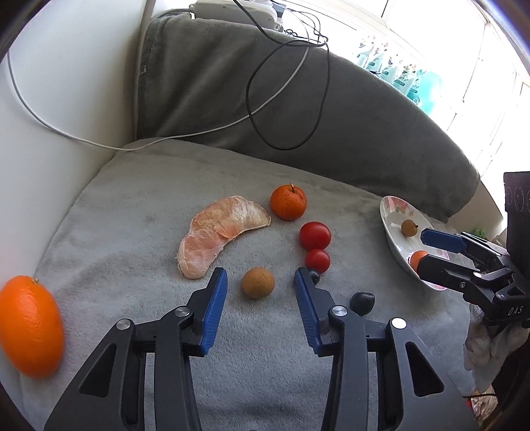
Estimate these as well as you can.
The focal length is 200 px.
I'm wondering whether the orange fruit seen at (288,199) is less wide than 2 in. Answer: yes
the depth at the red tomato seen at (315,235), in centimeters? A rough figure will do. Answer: approx. 20 cm
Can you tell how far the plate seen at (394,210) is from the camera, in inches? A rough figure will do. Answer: approx. 11 in
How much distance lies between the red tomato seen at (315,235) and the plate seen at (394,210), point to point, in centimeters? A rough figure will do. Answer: approx. 20 cm
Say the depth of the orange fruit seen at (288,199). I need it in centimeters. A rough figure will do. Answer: approx. 21 cm
